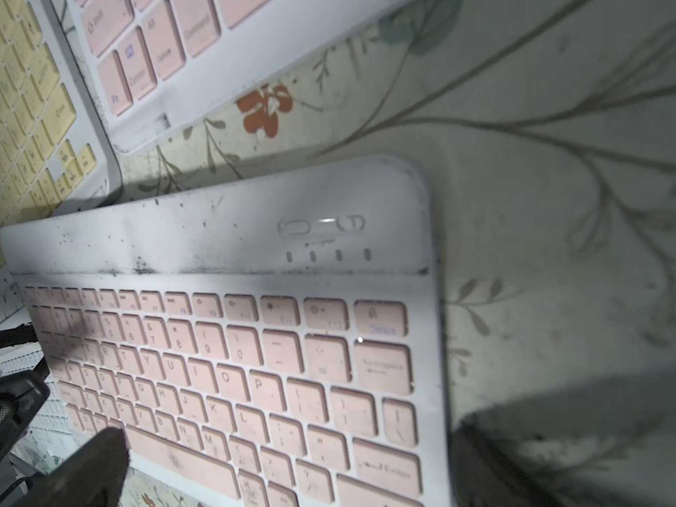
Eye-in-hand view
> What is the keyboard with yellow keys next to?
It's next to the keyboards with pink keys, on the left side.
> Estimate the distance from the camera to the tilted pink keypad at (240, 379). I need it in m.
Estimated at 0.114 metres.
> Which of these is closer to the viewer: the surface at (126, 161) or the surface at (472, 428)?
The surface at (472, 428) is closest.
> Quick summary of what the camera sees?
Several compact keyboards with pastel keys, some dusty or smudged, lie on a surface with a floral and branch pattern.
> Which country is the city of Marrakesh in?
Morocco
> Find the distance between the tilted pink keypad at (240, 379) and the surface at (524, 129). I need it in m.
It's about 0.106 metres.
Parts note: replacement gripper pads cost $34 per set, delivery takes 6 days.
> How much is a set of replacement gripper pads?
$34 per set
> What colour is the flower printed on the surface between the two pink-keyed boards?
Orange-red
